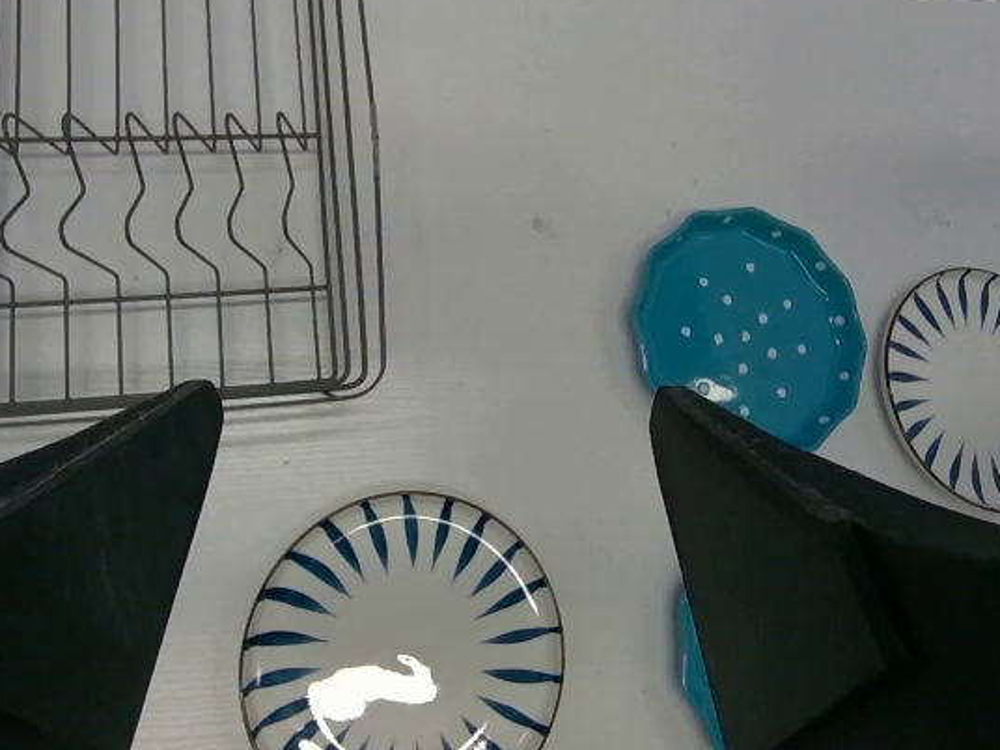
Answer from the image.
Should the operator aim the camera further left or right to push the rack seen at (137, 172) out of the frame sooner?
right
Which side of the frame should the arm head for if it wants to avoid the rack seen at (137, 172): right or left?
right
